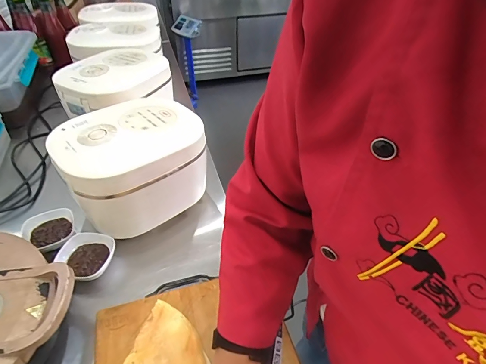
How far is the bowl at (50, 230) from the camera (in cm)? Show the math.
Edge pixels: (21, 230), (74, 230)
Real span ≈ 11.0 cm
Span in pixels = 74 - 21 = 53 px
Focal length ≈ 320 px
Depth = focal length · real span / span in pixels = 320 · 11.0 / 53 = 66.4 cm
